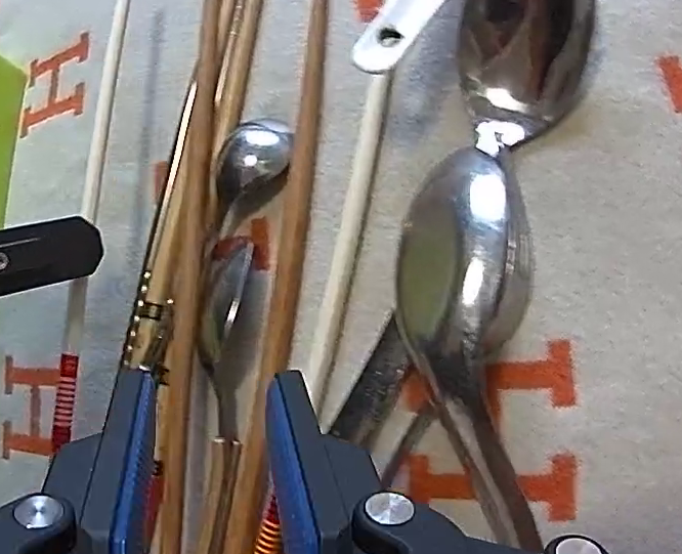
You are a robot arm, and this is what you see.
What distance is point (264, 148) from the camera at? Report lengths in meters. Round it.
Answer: Depth: 0.20 m.
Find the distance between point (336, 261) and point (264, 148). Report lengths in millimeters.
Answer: I get 46 mm.
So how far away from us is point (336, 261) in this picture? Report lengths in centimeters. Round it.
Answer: Estimated at 18 cm.
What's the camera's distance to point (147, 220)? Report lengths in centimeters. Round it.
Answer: That's 22 cm.
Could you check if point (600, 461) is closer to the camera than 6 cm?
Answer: No
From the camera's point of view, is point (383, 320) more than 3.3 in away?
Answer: Yes
